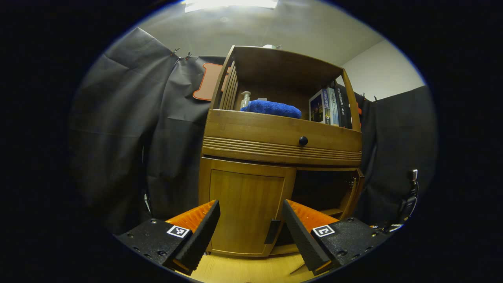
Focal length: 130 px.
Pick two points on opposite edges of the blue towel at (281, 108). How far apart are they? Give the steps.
Real size ≈ 16.7 cm
Edge pixels: (247, 104), (301, 111)
Apparent size = √((301 - 247)² + (111 - 104)²) = 54 px
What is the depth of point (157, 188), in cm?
49.8
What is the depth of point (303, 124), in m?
0.315
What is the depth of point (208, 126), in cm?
32.0
